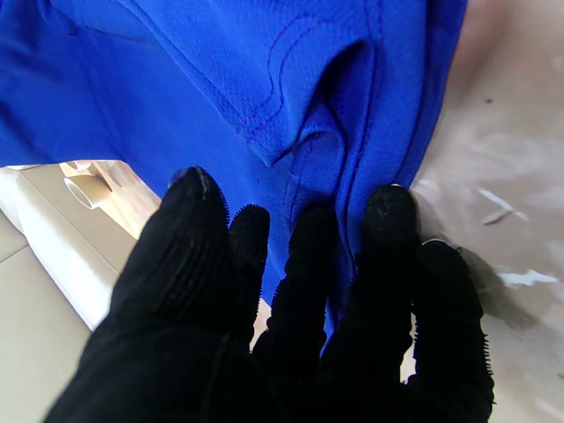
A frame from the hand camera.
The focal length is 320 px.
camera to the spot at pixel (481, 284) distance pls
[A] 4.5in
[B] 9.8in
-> A
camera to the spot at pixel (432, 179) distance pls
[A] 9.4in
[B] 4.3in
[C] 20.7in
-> B
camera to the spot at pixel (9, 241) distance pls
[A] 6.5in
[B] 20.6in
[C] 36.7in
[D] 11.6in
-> B
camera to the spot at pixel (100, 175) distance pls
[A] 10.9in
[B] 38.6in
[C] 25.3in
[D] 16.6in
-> C
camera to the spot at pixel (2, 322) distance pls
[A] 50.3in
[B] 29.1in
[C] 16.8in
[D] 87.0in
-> C
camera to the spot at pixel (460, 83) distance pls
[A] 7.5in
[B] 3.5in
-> B
